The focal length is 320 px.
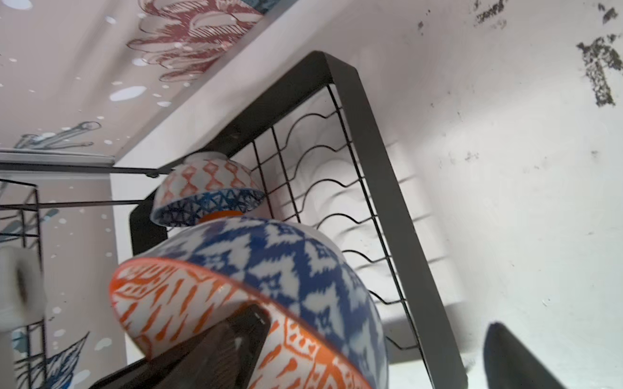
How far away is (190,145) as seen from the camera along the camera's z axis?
1.796 feet

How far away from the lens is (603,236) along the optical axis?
0.195 metres

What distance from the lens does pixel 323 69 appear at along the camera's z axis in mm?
297

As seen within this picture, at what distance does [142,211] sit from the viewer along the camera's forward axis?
510 millimetres

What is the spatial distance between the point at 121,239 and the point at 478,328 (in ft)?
2.270

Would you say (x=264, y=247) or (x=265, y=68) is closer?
(x=264, y=247)

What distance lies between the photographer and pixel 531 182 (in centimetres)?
22.3

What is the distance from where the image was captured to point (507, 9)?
0.735 feet

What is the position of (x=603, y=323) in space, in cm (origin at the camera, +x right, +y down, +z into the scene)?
(19.9, 8.3, 20.0)

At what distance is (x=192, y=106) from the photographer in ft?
1.787

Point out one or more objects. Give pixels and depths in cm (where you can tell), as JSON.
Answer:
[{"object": "black wire dish rack", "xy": [399, 222]}, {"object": "dark-blue geometric bowl", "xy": [207, 193], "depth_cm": 34.0}]

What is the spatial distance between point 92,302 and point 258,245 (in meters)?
0.782

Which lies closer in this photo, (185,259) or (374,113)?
(185,259)

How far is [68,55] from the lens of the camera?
0.482 m

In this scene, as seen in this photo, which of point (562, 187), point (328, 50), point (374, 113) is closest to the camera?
point (562, 187)

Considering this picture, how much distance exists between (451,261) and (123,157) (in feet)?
2.234

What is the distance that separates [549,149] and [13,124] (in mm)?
780

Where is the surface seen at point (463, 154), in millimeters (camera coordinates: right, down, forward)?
(131, -32, 256)
